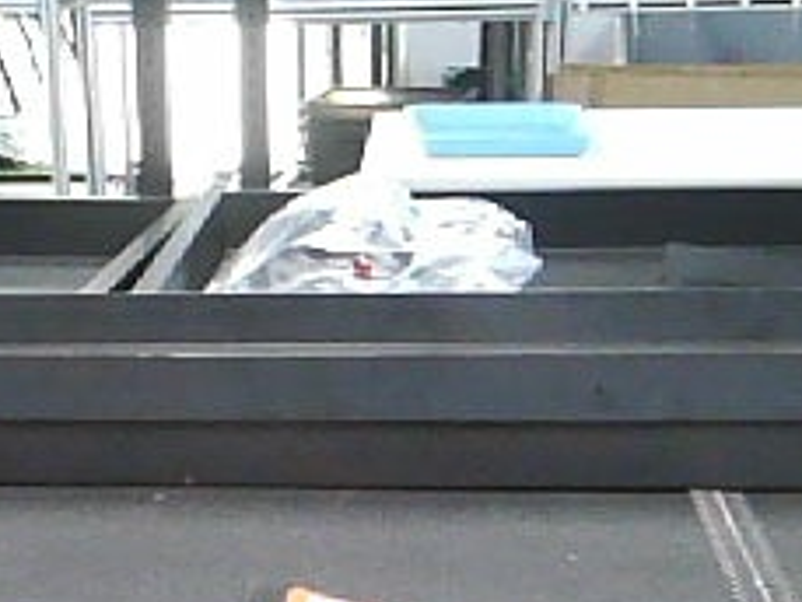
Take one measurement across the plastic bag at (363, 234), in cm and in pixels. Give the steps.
Real size ≈ 26.8 cm
Endpoints: (257, 234), (527, 234)
Size in pixels = 527 − 257 = 270 px
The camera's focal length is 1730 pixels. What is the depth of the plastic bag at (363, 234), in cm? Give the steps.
Depth = focal length × real size / size in pixels = 1730 × 26.8 / 270 = 171.7 cm
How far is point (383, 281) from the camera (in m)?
1.588
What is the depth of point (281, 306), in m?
1.151
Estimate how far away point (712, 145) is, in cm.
228.2
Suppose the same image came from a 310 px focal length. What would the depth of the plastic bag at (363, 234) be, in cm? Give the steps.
Depth = focal length × real size / size in pixels = 310 × 26.8 / 270 = 30.8 cm
